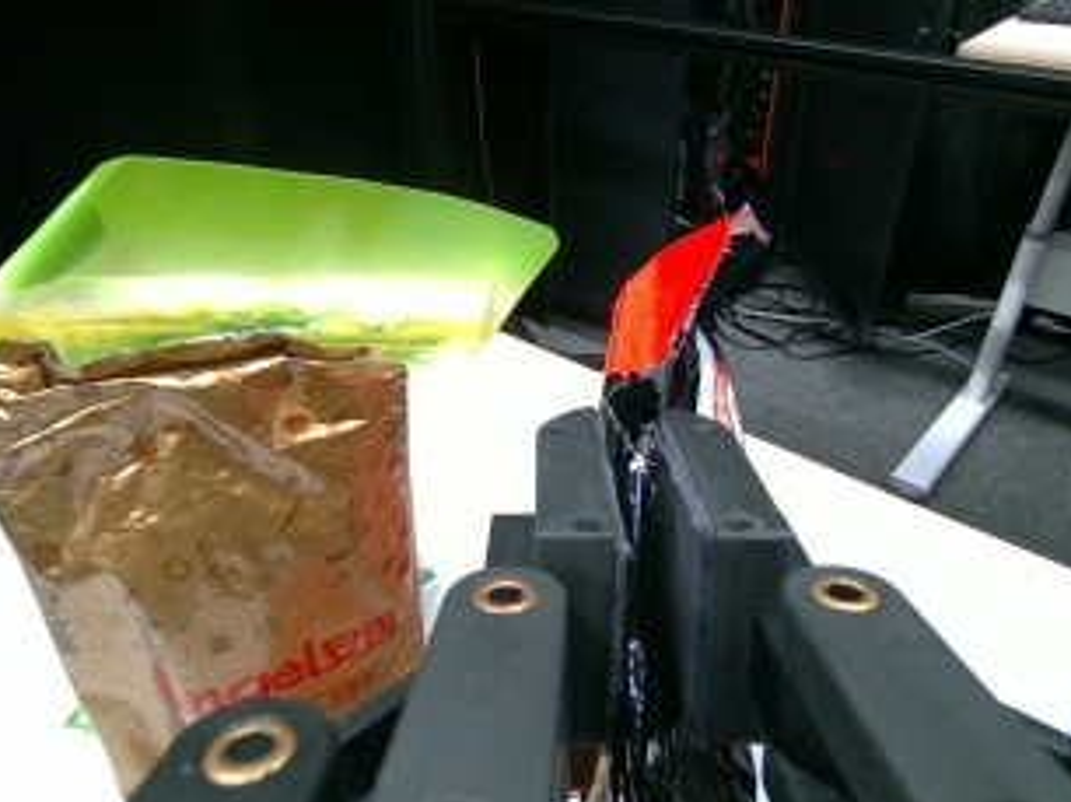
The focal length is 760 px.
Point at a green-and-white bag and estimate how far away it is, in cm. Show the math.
Position in the image: (260, 257)
Opposite edges: (8, 261), (550, 256)
Span in pixels = √((550 − 8)² + (261 − 256)²) = 542 px
Physical span ≈ 14.8 cm
Depth = focal length × physical span ÷ span in pixels = 760 × 14.8 ÷ 542 = 20.8 cm
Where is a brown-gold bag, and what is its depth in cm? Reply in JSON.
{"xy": [197, 544], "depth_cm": 16.3}
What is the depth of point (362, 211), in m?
0.217
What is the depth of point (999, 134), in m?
1.683
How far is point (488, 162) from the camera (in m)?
1.461
